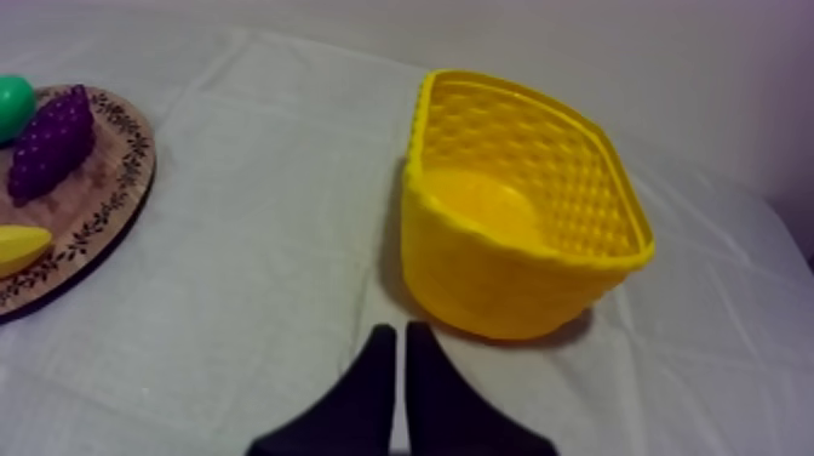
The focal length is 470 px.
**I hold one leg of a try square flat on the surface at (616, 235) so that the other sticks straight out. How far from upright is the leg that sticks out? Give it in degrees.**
78

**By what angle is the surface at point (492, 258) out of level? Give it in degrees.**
82

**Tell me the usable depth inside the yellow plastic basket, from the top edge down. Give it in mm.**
103

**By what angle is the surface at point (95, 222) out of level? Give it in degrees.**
6

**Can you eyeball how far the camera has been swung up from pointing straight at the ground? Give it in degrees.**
47

